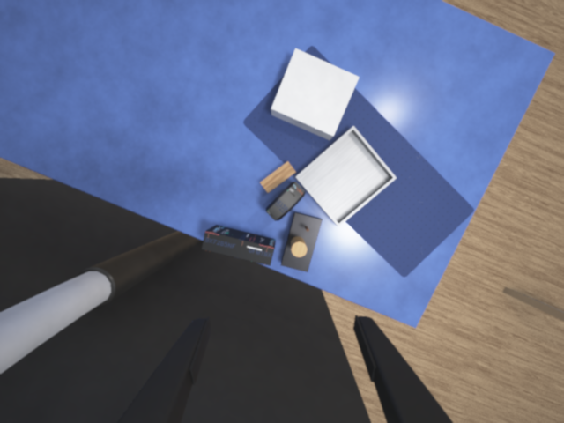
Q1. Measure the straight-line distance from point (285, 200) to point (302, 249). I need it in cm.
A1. 10.2 cm

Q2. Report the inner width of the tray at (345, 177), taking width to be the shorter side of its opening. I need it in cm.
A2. 12.9 cm

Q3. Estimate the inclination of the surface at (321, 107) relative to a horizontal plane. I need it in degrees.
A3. 0°

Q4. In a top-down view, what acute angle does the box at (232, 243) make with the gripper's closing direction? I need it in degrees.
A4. 14°

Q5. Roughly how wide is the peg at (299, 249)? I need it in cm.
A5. 3.0 cm

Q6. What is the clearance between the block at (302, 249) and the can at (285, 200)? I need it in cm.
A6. 1.5 cm

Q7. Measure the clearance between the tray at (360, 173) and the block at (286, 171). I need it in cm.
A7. 0.7 cm

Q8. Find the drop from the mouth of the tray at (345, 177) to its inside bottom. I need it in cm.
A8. 1.6 cm

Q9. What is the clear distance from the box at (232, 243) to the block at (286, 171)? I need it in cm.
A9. 9.5 cm

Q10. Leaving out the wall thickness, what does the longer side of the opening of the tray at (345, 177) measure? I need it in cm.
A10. 14.6 cm

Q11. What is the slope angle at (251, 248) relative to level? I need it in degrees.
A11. 1°

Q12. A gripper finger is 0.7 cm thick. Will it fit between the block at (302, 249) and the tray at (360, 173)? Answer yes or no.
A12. yes

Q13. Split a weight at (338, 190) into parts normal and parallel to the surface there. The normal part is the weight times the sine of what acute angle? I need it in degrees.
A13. 90°

